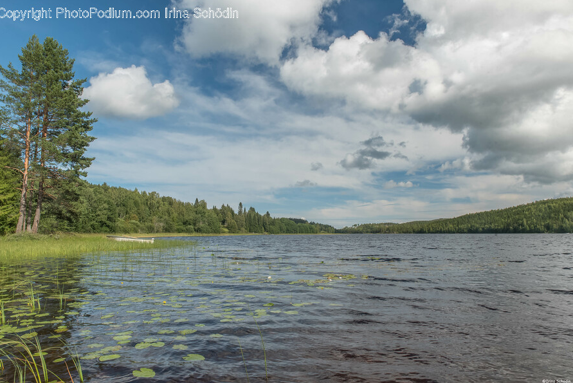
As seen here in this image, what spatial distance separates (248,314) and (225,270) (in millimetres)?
11475

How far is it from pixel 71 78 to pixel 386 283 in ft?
175

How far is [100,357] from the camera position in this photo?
6.23 meters

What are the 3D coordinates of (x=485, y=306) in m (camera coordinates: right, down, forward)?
(7.75, 4.46, 11.40)

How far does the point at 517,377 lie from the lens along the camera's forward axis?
5.86m

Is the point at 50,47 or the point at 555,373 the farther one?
the point at 50,47

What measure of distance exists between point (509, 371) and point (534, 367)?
2.38 feet

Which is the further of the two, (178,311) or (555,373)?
(178,311)

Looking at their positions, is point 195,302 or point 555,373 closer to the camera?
point 555,373

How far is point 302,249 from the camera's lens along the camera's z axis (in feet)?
160

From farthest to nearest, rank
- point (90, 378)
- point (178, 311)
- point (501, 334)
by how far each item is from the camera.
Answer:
point (178, 311), point (501, 334), point (90, 378)

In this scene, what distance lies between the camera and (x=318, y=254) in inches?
1460

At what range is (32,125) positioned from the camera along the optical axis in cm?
3903

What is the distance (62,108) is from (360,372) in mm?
50255

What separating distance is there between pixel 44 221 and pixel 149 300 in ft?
257

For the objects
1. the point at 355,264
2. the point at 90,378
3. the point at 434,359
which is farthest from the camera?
the point at 355,264

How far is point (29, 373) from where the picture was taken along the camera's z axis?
5.59 meters

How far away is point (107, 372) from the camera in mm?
5662

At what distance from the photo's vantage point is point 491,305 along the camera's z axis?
11482mm

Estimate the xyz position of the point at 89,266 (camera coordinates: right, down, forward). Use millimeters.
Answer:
(-14179, 5389, 21108)

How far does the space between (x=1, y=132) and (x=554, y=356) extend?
53518 mm

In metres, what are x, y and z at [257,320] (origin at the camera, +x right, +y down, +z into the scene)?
(-0.92, 4.09, 9.31)

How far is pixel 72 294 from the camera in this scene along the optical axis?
12.1 meters
